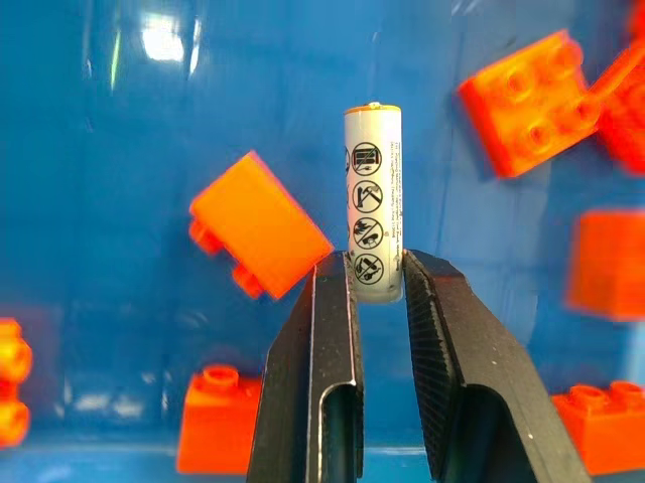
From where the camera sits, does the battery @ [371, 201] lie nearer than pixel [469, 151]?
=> yes
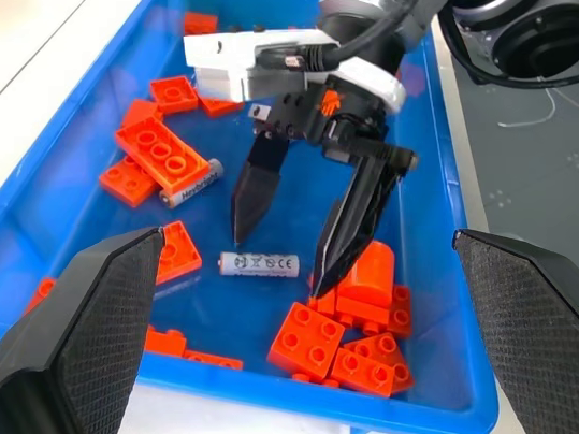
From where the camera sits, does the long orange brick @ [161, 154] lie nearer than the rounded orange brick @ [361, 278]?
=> no
